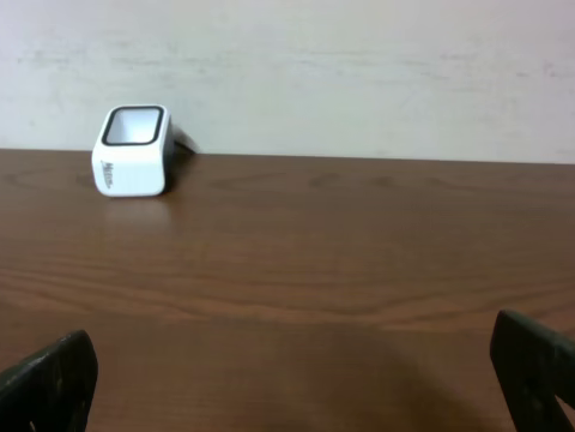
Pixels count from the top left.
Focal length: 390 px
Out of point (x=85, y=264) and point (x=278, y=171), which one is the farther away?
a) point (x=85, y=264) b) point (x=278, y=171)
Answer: b)
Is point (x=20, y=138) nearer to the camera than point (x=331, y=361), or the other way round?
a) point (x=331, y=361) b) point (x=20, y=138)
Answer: a)
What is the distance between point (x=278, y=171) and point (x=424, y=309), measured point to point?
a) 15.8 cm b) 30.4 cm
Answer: b)
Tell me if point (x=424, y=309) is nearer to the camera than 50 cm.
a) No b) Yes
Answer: b)
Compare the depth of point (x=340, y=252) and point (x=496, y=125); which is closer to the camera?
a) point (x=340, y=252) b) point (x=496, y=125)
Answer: a)
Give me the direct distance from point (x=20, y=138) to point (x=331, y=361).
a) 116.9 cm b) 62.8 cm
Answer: b)
